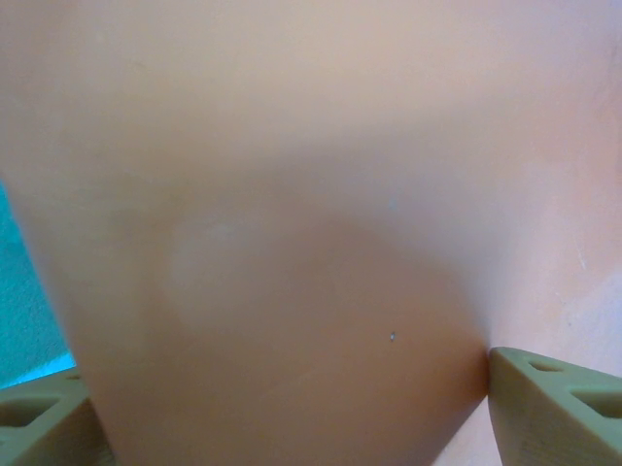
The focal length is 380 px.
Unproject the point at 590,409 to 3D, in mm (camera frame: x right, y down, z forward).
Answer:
(48, 30, 63)

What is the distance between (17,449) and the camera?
0.057 m

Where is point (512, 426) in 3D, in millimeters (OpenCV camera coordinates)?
(44, 42, 80)

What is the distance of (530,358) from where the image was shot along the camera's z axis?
0.272 ft

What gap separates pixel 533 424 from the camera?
7.3 centimetres

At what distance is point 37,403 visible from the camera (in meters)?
0.072

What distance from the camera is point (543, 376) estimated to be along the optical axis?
0.075m

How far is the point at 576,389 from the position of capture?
0.070 meters

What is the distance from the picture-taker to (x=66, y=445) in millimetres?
66

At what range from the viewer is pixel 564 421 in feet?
0.210

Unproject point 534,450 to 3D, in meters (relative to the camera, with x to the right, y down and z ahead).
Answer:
(0.044, 0.043, 0.073)

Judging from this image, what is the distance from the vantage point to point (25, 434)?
2.35 inches
